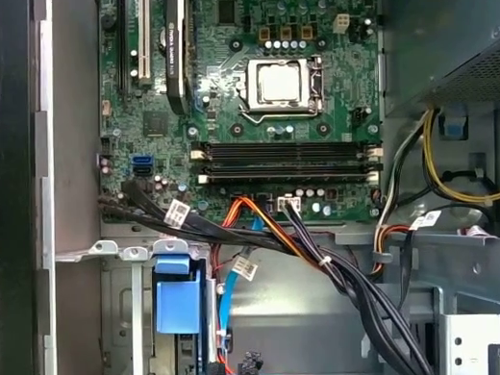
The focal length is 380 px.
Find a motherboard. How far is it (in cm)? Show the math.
Pixel: (236, 95)
Endpoints: (100, 108), (378, 108)
Span in pixels = 378 - 100 = 278 px
Physical span: about 24.2 cm
Distance = focal length * physical span / span in pixels = 380 * 24.2 / 278 = 33.1 cm
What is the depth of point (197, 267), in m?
0.203
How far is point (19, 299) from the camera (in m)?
0.176
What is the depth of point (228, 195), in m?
0.330
